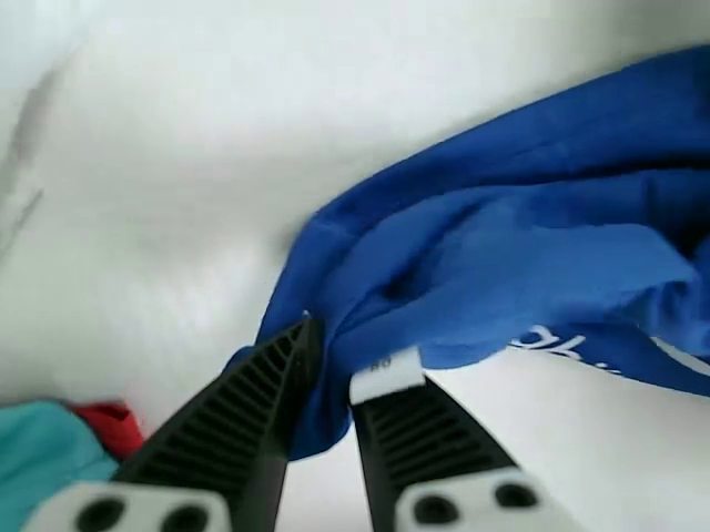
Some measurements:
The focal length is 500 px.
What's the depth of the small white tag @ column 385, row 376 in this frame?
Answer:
10.5cm
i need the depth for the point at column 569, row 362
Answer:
19.7cm
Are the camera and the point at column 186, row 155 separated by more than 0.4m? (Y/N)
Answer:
N
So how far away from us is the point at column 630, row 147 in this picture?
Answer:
14.8cm
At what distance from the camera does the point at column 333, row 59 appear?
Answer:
15.1cm
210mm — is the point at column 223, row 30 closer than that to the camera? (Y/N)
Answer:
Y
